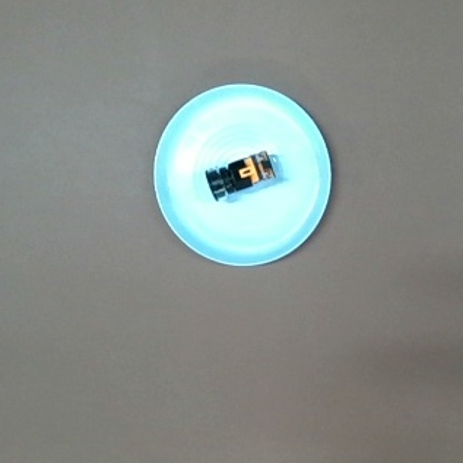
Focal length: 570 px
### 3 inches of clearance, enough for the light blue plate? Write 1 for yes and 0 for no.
0

